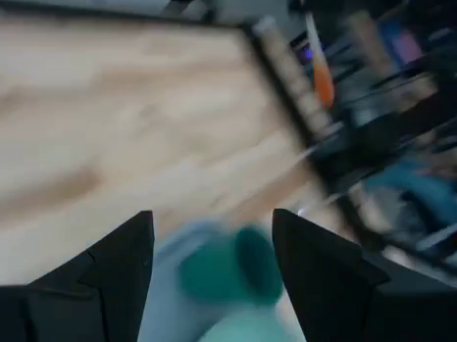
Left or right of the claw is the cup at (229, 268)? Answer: Easy: right.
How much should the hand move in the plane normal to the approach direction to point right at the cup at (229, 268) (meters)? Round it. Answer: Go 0.03 meters to the right and 0.13 meters down.
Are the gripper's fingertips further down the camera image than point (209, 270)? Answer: No.
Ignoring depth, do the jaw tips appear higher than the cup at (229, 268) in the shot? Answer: Yes.
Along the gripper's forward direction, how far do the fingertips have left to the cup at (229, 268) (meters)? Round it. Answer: 0.14 meters or so.
